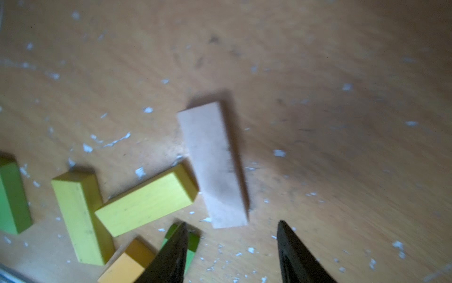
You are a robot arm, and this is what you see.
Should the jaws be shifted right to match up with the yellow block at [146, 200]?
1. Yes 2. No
2.

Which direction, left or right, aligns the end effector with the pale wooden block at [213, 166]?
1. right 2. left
2.

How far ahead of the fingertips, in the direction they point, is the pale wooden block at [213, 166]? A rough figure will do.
3 centimeters.

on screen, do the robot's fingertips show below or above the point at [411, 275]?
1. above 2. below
1.

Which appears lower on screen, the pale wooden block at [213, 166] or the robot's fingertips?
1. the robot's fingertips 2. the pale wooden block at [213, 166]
1.

